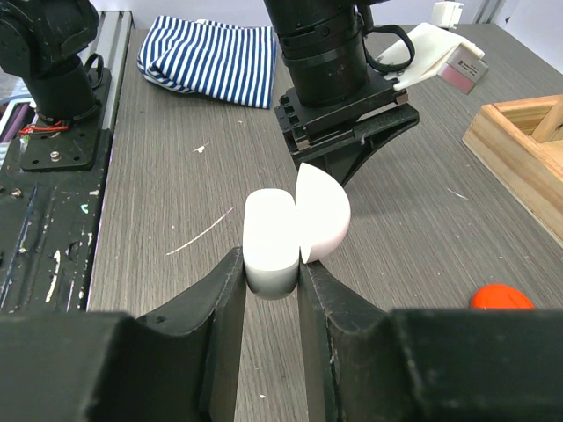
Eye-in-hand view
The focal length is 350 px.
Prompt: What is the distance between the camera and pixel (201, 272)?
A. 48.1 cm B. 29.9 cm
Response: B

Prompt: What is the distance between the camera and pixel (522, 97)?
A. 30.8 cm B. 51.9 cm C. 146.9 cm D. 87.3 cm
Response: B

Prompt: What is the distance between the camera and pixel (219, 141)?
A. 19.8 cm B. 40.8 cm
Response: B

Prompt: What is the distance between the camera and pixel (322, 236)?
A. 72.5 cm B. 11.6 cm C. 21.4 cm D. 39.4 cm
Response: B

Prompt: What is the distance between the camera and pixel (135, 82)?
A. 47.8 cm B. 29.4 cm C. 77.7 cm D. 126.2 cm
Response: A

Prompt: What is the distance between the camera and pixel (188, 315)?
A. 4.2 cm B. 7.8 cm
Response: B

